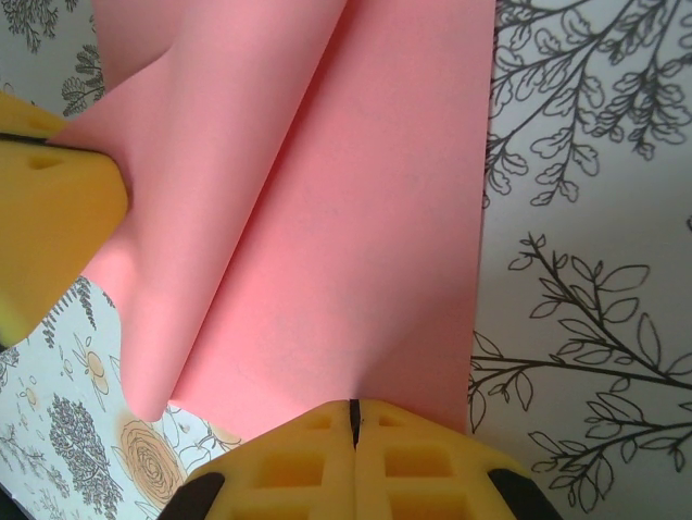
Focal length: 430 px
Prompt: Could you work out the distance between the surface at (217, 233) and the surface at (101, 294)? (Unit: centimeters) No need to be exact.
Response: 8

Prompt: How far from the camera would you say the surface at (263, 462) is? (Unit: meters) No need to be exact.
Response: 0.07

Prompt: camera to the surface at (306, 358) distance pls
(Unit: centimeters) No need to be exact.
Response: 10

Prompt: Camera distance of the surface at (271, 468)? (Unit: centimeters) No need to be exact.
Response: 7

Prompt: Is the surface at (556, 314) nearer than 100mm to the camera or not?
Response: Yes.

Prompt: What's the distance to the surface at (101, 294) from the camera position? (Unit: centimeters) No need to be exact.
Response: 14

